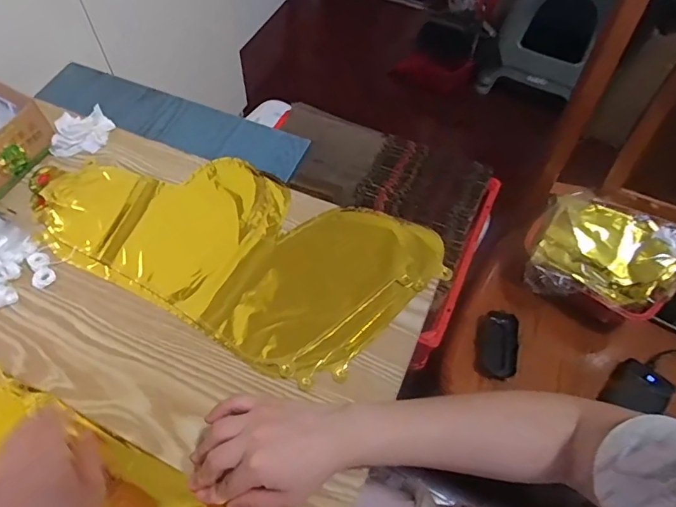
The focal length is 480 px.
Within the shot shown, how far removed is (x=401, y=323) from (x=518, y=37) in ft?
5.252

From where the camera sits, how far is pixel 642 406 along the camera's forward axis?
83.2cm

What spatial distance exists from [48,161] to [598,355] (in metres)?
0.925

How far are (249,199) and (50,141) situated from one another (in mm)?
264

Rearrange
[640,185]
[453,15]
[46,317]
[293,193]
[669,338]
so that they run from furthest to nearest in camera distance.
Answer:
[453,15] → [640,185] → [669,338] → [293,193] → [46,317]

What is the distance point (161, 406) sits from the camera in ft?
1.434

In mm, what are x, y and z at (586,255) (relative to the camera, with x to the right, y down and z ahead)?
(445, 3, 913)

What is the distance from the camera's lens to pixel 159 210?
548 mm

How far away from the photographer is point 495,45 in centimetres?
179.5

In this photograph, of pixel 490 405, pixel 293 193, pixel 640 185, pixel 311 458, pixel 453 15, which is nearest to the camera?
pixel 311 458

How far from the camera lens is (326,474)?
1.259 ft

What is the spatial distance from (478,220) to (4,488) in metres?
0.785

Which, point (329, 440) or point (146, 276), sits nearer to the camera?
point (329, 440)

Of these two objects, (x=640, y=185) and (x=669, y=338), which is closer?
(x=669, y=338)

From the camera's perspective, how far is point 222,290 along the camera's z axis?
1.630ft

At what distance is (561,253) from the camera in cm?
89.0

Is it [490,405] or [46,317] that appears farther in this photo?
[46,317]

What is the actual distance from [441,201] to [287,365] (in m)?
0.503

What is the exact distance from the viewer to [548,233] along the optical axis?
35.30 inches

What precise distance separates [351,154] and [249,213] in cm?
43.5

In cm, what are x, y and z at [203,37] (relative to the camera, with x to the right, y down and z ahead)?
(-41.2, -65.9, 144.3)

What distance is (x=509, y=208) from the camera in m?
1.853

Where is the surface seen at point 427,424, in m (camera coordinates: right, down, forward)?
(0.073, 0.141, 0.407)
